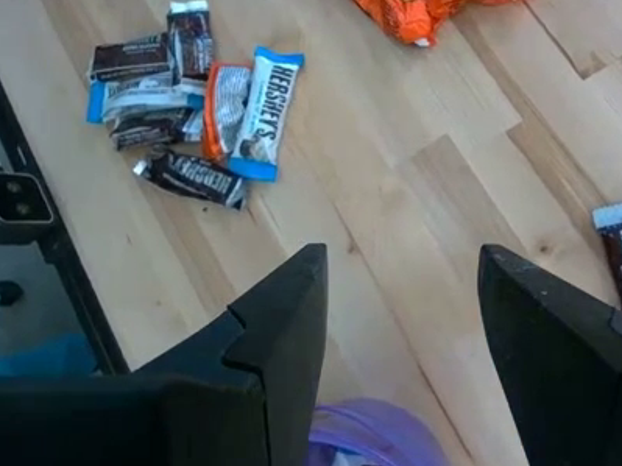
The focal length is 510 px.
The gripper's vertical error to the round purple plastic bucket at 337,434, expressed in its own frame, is 13 cm down.
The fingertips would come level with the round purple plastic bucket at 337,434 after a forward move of 8 cm.
